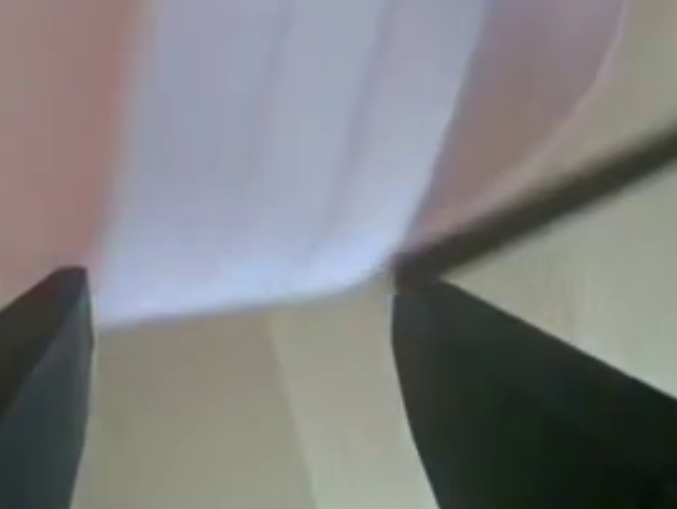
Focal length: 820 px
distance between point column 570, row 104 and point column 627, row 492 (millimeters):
169
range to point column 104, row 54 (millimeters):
148
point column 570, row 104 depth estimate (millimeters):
222
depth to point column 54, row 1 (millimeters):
141
